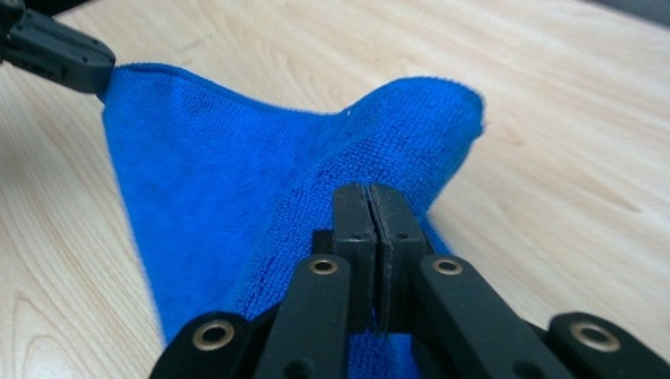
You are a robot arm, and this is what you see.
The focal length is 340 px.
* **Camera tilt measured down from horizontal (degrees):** 57
